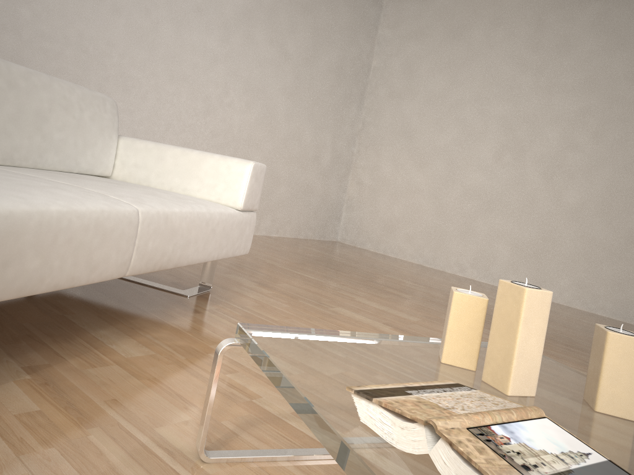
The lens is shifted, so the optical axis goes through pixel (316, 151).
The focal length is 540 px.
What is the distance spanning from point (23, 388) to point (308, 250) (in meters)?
3.35

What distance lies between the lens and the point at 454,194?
4.94 meters

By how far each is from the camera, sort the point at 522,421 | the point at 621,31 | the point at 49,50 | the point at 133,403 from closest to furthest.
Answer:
the point at 522,421
the point at 133,403
the point at 49,50
the point at 621,31

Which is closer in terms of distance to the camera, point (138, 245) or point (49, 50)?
point (138, 245)

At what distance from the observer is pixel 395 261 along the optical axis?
490cm

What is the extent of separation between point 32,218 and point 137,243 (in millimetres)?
401

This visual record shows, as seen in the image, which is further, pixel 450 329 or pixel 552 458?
pixel 450 329

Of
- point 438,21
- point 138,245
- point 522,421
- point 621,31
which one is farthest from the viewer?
point 438,21

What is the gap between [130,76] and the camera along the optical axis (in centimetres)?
371

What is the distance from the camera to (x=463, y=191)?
4886 mm

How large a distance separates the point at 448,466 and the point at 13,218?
0.89 meters

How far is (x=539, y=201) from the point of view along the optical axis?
14.6 feet

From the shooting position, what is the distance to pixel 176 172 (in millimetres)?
2225

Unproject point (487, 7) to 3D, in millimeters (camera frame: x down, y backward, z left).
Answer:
(-1341, -5054, -1590)

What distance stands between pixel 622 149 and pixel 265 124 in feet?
9.33

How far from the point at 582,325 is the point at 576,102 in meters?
1.84

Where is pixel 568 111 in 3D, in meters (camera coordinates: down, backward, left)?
(-0.33, -4.43, -2.06)

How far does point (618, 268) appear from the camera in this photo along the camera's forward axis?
4.01m

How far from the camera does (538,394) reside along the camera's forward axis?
0.95 metres

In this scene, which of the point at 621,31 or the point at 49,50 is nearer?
the point at 49,50

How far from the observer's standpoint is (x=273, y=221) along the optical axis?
16.1 feet

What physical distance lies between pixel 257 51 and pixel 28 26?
1.81 meters

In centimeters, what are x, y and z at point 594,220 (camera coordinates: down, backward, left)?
(54, -417, -213)
